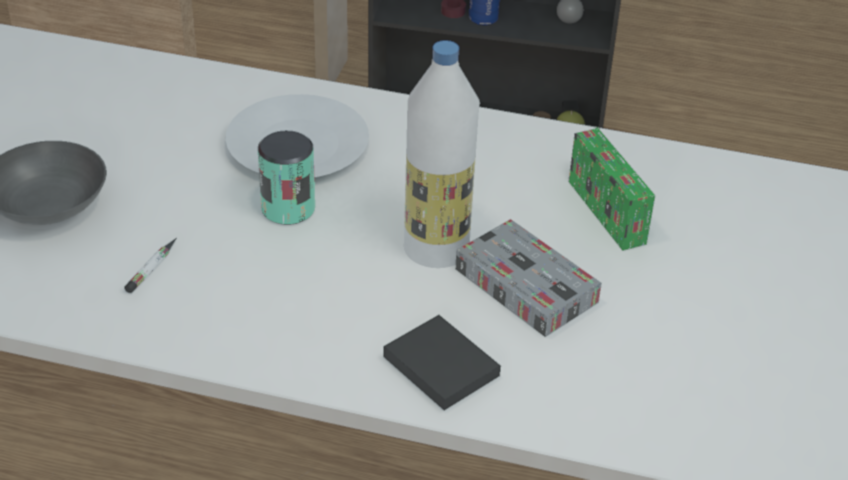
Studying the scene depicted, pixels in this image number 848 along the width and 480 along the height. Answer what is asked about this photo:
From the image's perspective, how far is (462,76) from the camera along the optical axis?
1.628 meters

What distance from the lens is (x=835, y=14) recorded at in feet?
11.736

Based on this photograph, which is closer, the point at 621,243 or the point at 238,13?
the point at 621,243

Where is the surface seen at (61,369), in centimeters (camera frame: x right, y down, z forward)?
(-67.4, 24.1, 251.9)

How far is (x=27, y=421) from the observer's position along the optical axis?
2420 mm

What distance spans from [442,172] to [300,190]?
225mm

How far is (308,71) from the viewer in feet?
10.822

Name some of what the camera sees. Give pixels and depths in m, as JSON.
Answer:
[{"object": "box", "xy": [441, 361], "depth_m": 1.618}, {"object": "marker", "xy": [148, 267], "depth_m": 1.741}]

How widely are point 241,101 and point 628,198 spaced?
0.634m

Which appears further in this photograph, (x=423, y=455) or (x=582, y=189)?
(x=423, y=455)

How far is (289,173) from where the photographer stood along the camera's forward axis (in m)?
1.772

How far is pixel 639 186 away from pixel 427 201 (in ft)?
0.947

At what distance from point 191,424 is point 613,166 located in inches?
39.58

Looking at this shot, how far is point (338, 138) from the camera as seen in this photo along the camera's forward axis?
77.92 inches

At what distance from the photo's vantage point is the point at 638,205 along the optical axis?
69.56 inches

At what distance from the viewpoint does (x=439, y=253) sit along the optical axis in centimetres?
175.9

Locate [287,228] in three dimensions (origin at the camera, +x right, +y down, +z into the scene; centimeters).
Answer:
(-18.4, -1.6, 182.8)

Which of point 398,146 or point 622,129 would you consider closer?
point 398,146
